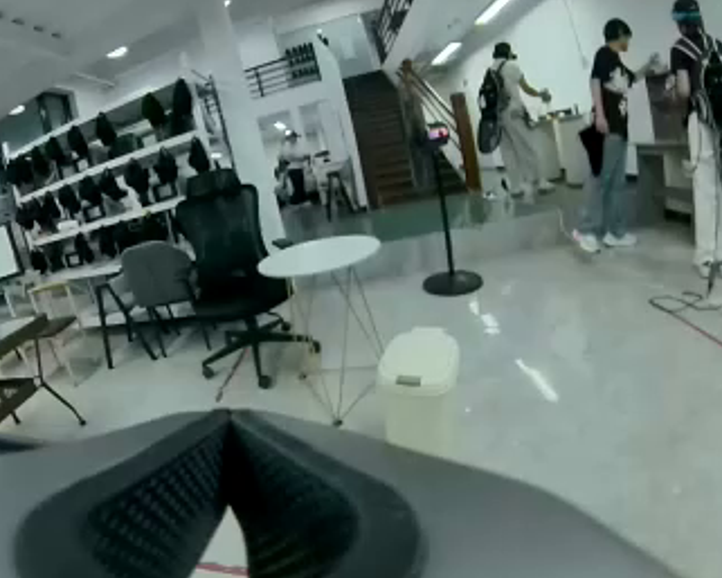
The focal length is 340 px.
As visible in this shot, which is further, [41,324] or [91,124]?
[91,124]

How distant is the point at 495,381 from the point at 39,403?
255.2 cm

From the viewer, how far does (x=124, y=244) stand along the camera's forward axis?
2.061 metres

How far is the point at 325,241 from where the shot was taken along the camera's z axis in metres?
1.545

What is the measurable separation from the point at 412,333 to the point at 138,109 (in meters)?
2.424

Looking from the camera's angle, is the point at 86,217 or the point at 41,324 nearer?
the point at 41,324

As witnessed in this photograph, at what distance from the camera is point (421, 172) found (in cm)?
228.5

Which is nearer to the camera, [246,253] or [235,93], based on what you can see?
[246,253]

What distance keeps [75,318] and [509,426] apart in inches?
98.03

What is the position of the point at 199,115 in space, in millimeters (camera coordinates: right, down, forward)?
(-1001, -1142, 1856)

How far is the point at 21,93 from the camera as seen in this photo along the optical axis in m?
1.929

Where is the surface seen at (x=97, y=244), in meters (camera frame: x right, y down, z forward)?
(-1.997, -0.309, 2.069)

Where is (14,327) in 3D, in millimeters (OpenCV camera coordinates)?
(-1509, 240, 1011)

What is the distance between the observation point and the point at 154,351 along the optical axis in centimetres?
207.5

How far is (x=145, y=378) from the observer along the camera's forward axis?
177.2 centimetres

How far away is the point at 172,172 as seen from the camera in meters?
1.952

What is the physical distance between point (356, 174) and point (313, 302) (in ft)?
7.729

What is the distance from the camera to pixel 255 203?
6.328ft

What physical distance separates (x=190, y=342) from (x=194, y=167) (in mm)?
1232

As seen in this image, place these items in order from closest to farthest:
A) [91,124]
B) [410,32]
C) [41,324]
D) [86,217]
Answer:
[41,324] < [91,124] < [86,217] < [410,32]

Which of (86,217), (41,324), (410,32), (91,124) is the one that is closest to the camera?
(41,324)

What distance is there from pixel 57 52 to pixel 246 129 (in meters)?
1.985

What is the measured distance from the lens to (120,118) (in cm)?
194.9
